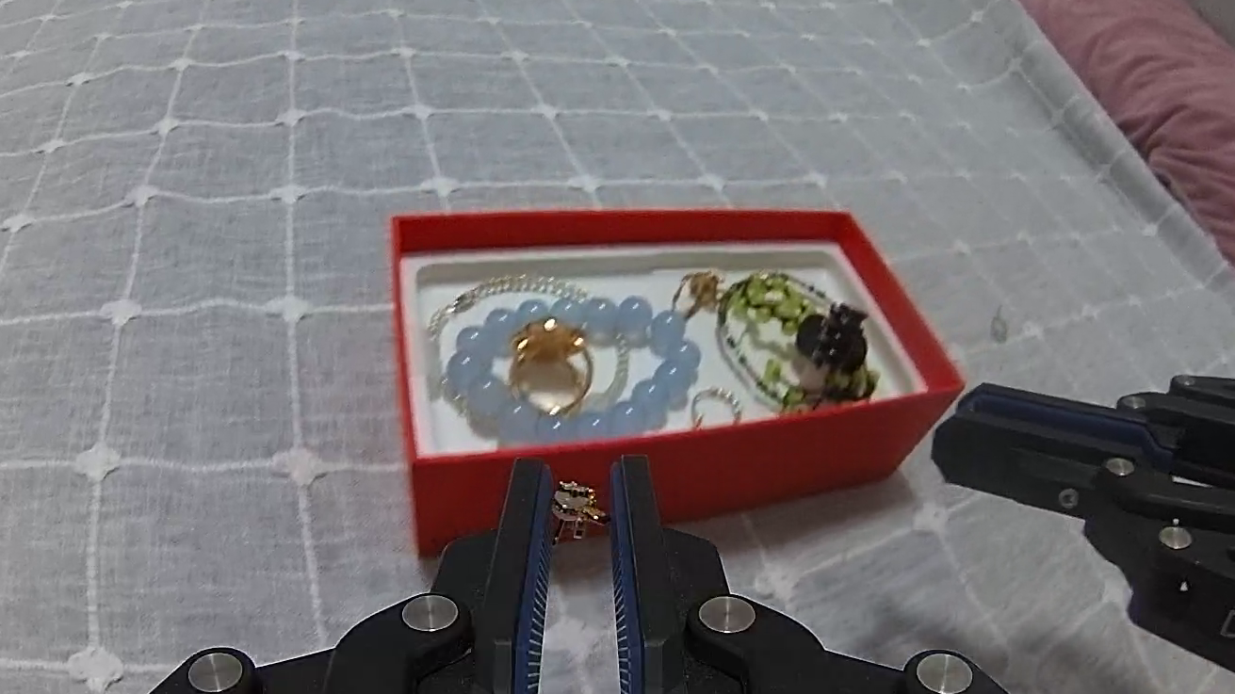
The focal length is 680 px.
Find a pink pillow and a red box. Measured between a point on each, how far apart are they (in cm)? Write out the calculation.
Pink pillow: at (1125, 22), depth ≈ 56.6 cm
Red box: at (706, 472), depth ≈ 19.3 cm
Difference in the image plane ≈ 70.6 cm
Depth difference = 56.6 - 19.3 = 37.3 cm
Straight-line distance = sqrt(difference in the image plane^2 + depth difference^2) = sqrt(70.6^2 + 37.3^2) = 79.8 cm
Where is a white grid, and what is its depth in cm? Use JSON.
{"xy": [664, 5], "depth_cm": 52.4}
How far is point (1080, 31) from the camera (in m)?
0.59
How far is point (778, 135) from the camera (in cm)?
40.7
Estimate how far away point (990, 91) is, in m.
0.53
